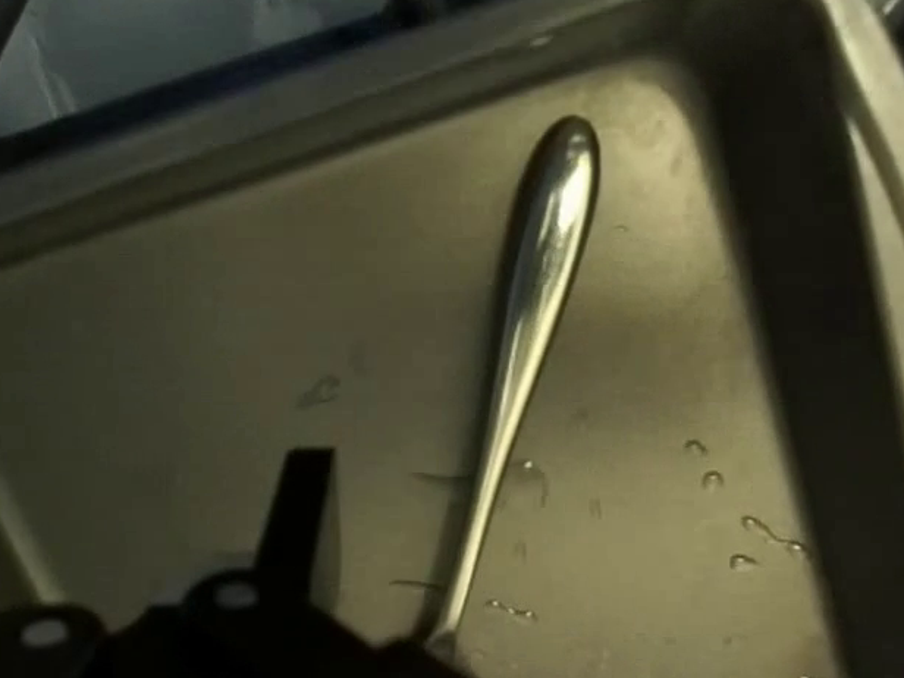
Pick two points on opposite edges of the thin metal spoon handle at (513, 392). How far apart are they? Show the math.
Actual size ≈ 12.1 cm
Opposite edges: (462, 613), (577, 117)
Apparent size = √((577 − 462)² + (613 − 117)²) = 509 px
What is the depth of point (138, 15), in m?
0.272
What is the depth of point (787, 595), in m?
0.263
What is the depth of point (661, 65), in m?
0.223
